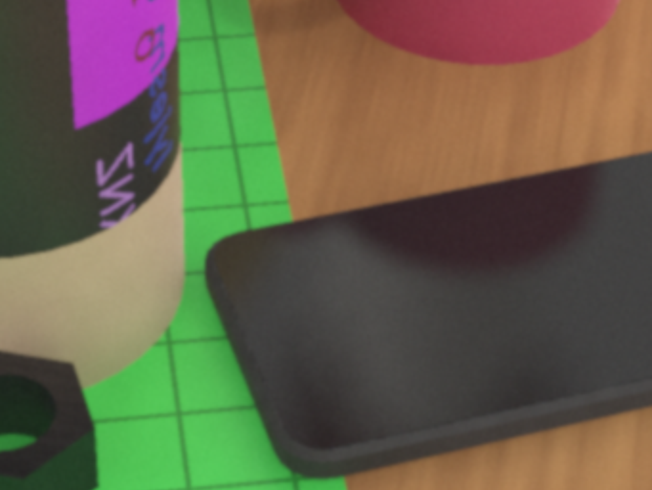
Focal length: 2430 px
- How far off is the spot at (610, 314) from whoever took this picture, in cm? No need to be exact.
- 51cm
- farther from camera: the nut at (0, 410) or the spot at (190, 136)?
- the spot at (190, 136)
- how far apart the spot at (511, 180) and the nut at (0, 410)
In cm, please. No need to be exact.
- 13cm
- Tell me how far into the scene the phone at (555, 299) sits, measured from the camera. In cm, please. No need to be exact.
- 51cm
